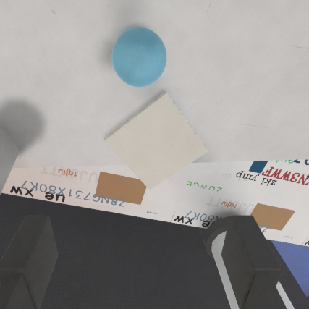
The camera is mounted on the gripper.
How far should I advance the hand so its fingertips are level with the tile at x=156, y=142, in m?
The tile at x=156, y=142 is 0.235 m ahead.
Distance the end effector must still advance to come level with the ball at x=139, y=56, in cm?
Something like 18.7 cm.
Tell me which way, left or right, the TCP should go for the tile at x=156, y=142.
Right for the tile at x=156, y=142.
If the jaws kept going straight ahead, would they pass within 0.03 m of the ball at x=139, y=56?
No.
